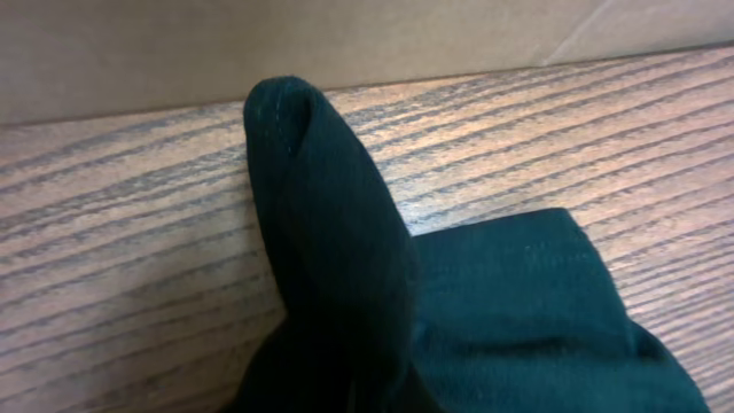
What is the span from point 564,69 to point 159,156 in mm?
158

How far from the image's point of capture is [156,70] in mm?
101

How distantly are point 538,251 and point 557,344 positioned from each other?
0.096 feet

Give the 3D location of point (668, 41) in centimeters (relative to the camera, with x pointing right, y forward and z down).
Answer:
(13.1, 16.1, -7.2)

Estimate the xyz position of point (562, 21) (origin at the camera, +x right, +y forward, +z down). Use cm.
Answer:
(6.5, 12.4, -6.3)

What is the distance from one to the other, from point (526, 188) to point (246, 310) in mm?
103

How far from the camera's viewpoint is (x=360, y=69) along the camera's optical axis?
124mm

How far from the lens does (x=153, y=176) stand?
0.372 feet

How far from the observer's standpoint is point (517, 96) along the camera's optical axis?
146 millimetres

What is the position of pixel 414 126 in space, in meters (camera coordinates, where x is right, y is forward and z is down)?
(0.017, 0.134, -0.029)

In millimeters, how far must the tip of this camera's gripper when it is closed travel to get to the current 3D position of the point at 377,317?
9

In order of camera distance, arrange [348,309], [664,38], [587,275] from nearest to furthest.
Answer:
[348,309]
[587,275]
[664,38]

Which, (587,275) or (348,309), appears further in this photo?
(587,275)

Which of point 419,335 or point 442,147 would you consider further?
point 442,147

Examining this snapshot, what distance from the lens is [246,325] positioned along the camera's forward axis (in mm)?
105

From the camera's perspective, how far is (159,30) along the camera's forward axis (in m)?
0.087

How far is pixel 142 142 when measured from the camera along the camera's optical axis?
116 millimetres

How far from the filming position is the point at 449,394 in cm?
10.3

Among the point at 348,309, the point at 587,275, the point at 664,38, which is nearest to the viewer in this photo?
the point at 348,309

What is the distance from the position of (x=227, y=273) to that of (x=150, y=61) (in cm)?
6.1

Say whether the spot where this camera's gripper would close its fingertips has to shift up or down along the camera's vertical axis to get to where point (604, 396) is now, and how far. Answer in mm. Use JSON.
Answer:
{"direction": "down", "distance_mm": 23}

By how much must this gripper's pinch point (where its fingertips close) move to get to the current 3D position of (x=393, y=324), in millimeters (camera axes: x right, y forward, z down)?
(8, 8, -1)

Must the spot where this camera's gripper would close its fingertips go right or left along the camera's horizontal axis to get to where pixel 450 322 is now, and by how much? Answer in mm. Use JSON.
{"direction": "right", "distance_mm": 25}

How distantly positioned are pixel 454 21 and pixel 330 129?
4.9cm

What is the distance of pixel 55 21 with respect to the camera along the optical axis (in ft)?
0.256

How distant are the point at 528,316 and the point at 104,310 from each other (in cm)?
12.2

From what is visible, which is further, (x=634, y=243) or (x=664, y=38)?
(x=664, y=38)
